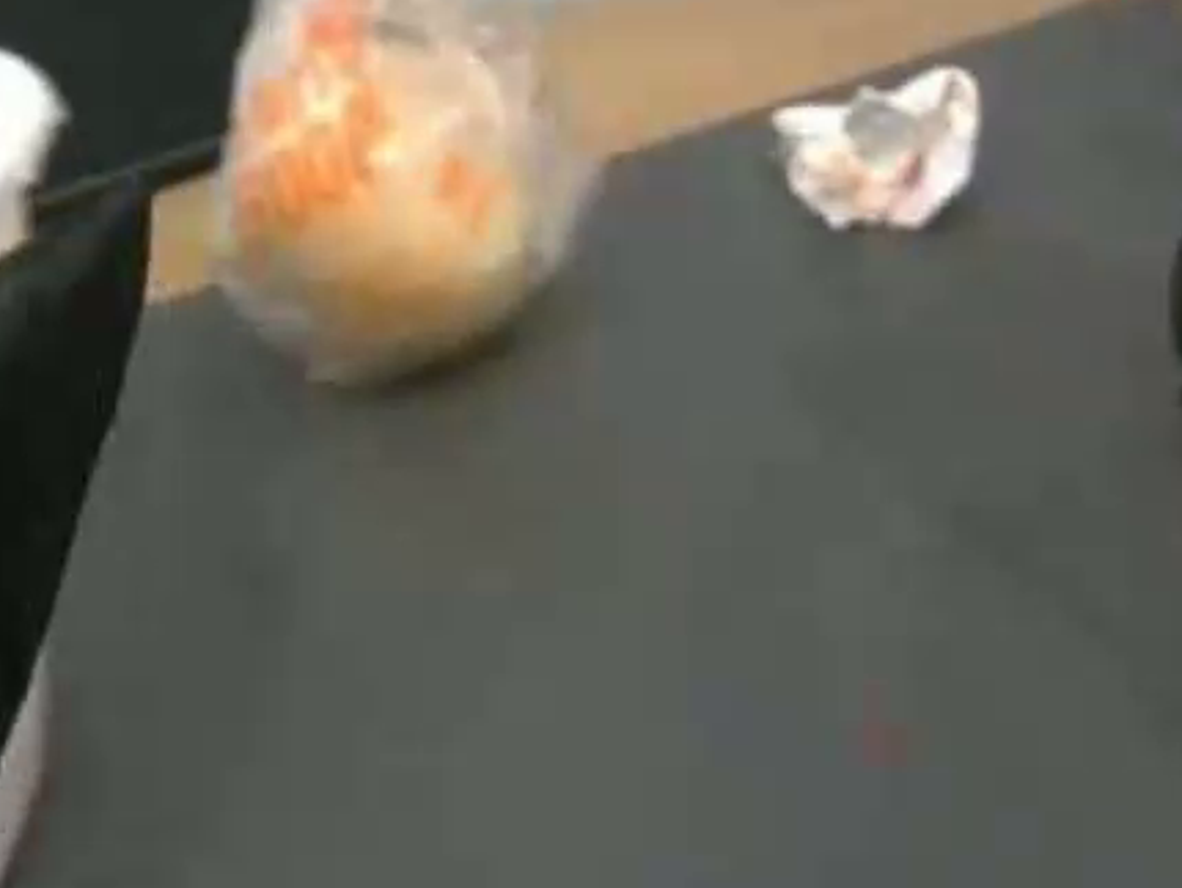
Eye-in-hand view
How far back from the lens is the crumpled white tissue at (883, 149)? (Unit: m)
About 0.381m.

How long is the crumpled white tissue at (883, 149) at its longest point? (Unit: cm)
Best guess, 5.7cm.

